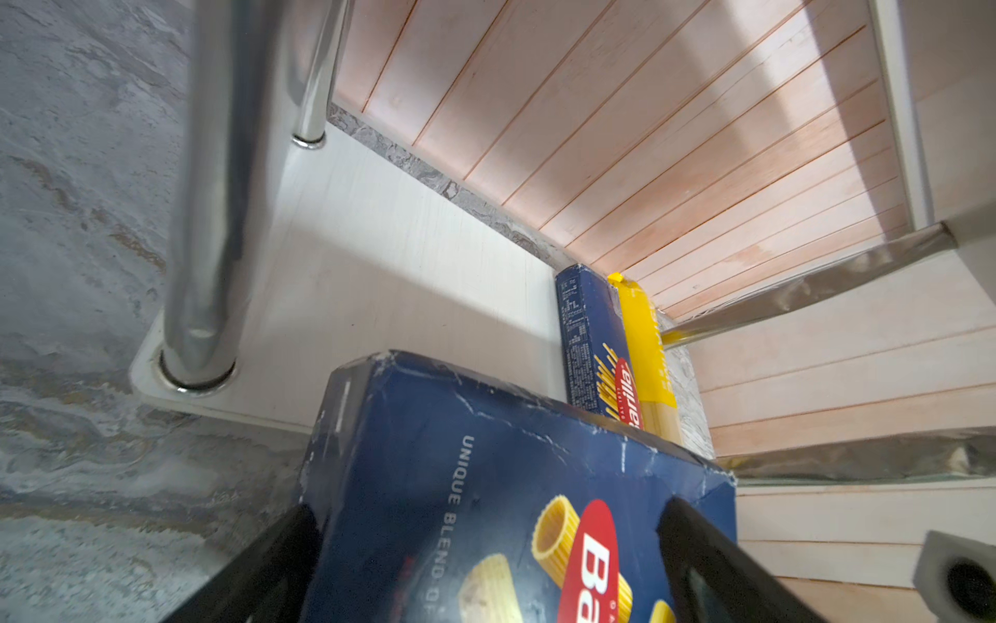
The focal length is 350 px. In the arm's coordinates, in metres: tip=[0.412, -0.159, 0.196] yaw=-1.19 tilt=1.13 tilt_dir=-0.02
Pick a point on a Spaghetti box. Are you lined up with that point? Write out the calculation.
Spaghetti box: at (593, 334)
Where the gripper would land, going straight down: (462, 525)
Error right in the image ≈ 0.190 m
Error up in the image ≈ 0.147 m
Image right, in the arm's axes = (cos(yaw), sin(yaw)) = (cos(-1.19), sin(-1.19)) = (0.372, -0.928)
Image up, in the arm's axes = (-sin(yaw), cos(yaw)) = (0.928, 0.372)
Move = error right × image right + error up × image up = 0.190 × (0.372, -0.928) + 0.147 × (0.928, 0.372) = (0.207, -0.122) m
New position = tip + move = (0.412, -0.159) + (0.207, -0.122) = (0.619, -0.281) m
Length of the move = √(0.207² + (-0.122)²) = 0.240 m
Lined up (within 0.02 m)? 0.240 ≥ 0.02, so no
